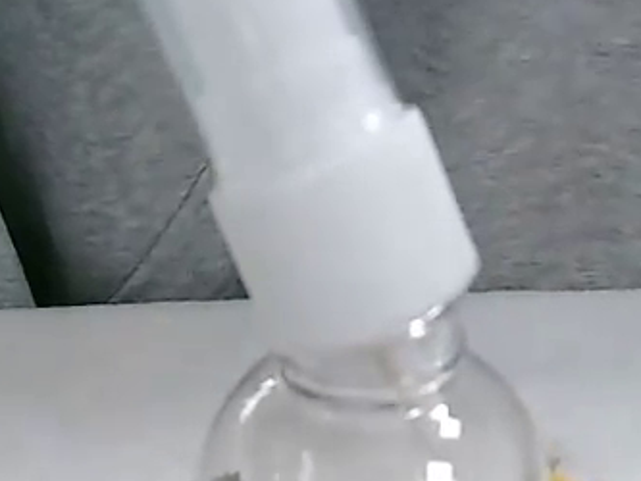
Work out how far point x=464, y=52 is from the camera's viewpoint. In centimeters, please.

30.2

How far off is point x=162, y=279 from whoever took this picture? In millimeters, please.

334

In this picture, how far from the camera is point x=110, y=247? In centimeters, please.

33.9

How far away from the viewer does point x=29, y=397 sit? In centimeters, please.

27.3

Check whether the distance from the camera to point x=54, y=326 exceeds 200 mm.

yes

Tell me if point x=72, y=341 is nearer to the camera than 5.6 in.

no

